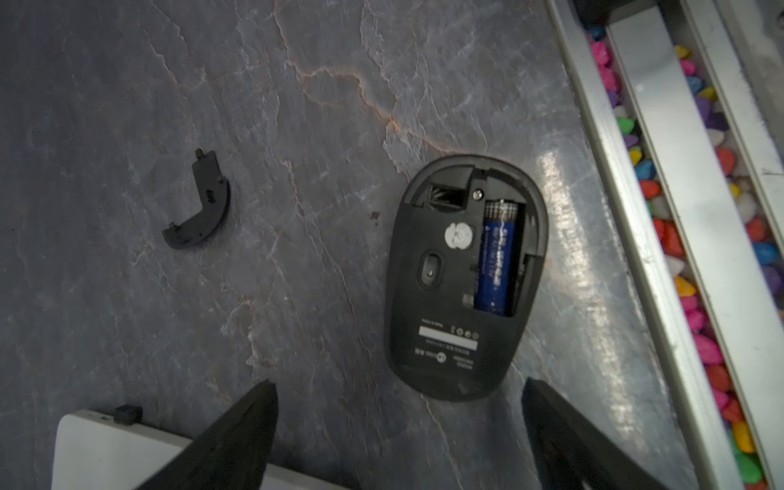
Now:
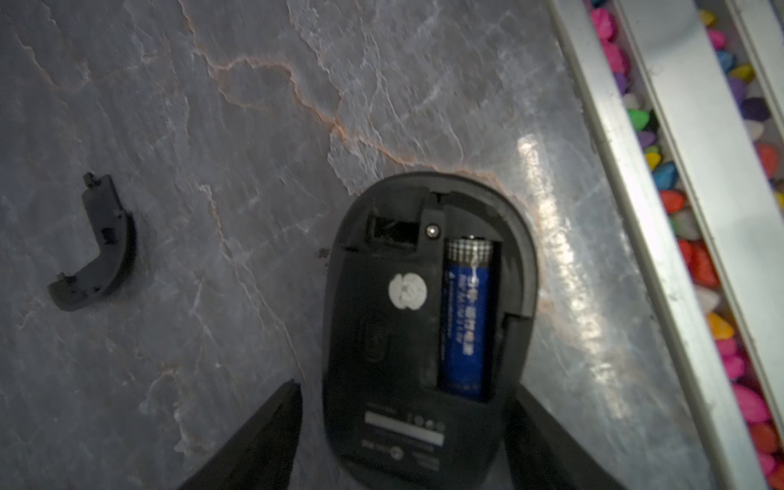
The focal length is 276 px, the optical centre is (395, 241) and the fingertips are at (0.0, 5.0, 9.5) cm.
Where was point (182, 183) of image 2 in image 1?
[269, 159]
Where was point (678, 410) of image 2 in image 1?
[645, 346]
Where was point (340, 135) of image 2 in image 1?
[394, 127]
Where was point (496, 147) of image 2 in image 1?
[513, 140]
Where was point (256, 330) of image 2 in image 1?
[318, 272]
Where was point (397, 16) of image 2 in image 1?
[443, 42]
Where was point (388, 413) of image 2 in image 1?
[437, 326]
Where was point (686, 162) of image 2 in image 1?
[660, 159]
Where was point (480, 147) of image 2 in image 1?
[500, 140]
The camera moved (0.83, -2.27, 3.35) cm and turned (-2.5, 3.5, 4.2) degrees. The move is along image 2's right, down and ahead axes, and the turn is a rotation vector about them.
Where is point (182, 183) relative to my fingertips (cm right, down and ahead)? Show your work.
Same point in image 1: (269, 159)
Lens distortion: small
Corrected for the turn = (269, 159) rotated by (2.5, -3.5, -4.2) degrees = (240, 153)
Parallax in x = 240 - 182 = 58 px
Pixels from centre = 240 - 395 = -155 px
Depth = (focal length * move right - pixels from centre * move ahead) / parallax = (276 * 0.83 - (-155) * 3.35) / 58 = (229.08 - (-519.25)) / 58 = 748.33 / 58 = 12.9 cm
Right of the camera: about -10.0 cm
Down from the camera: about -2.5 cm
From the fingertips = (right, down, depth) - fingertips = (-10.0, -2.5, 12.9) - (0.0, 5.0, 9.5) = (-10.0, -7.5, 3.4) cm
Between the fingers? no
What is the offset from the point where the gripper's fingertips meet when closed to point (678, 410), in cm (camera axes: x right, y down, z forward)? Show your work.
Same point in image 1: (645, 346)
Lens distortion: small
Corrected for the turn = (645, 346) rotated by (2.5, -3.5, -4.2) degrees = (619, 311)
Parallax in y = 311 - 410 = -99 px
Pixels from centre = 311 - 241 = 70 px
Depth = (focal length * move down - pixels from centre * move ahead) / parallax = (276 * (-2.27) - 70 * 3.35) / (-99) = (-626.52 - 234.5) / (-99) = -861.02 / (-99) = 8.7 cm
Right of the camera: about 9.0 cm
Down from the camera: about 5.0 cm
From the fingertips = (right, down, depth) - fingertips = (9.0, 5.0, 8.7) - (0.0, 5.0, 9.5) = (9.0, 0.0, -0.8) cm
Between the fingers? no
